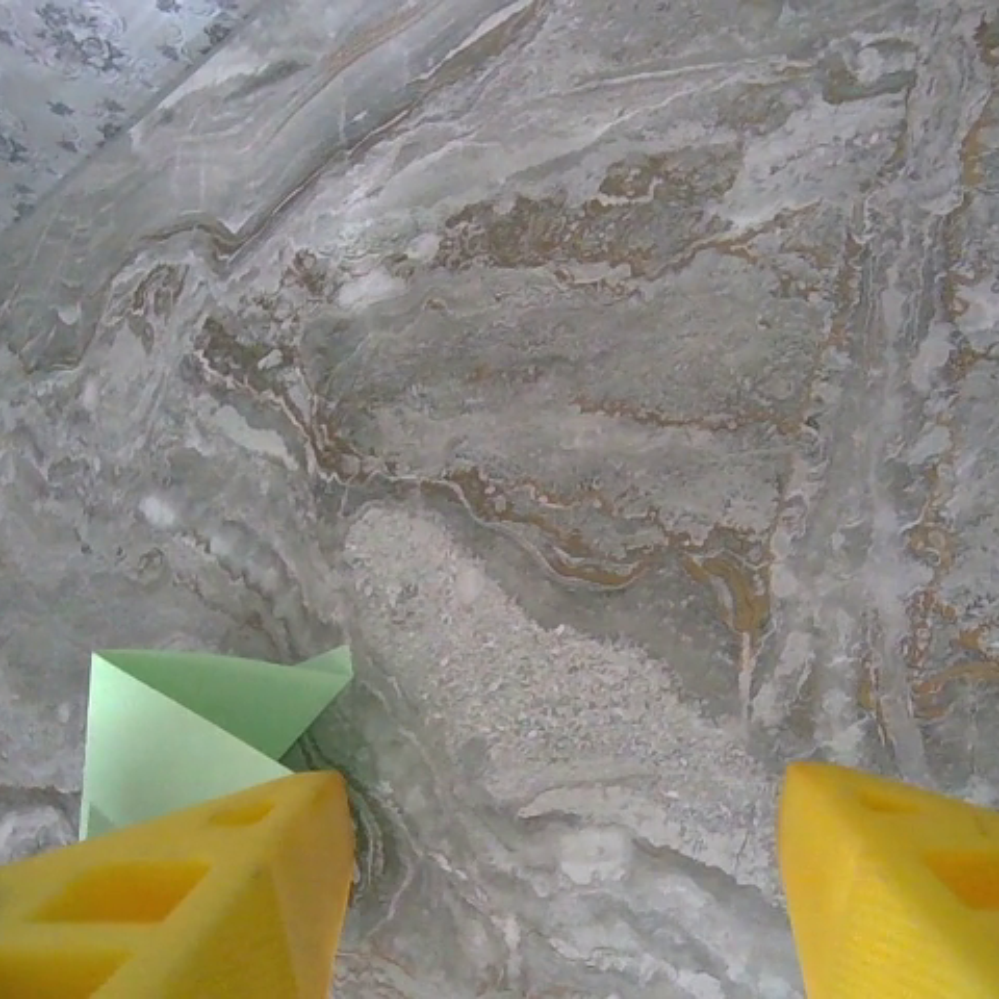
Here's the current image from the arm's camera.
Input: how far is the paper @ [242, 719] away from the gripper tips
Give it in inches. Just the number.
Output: 9
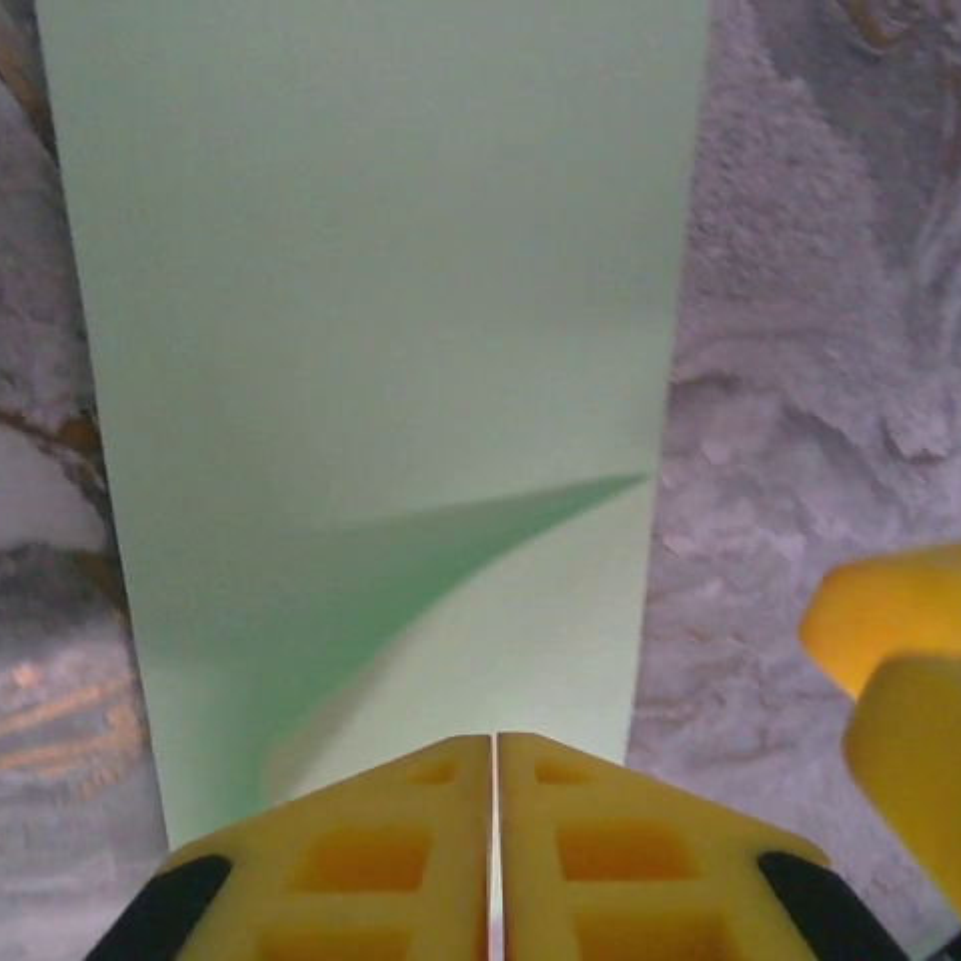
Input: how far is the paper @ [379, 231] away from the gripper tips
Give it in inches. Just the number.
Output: 3
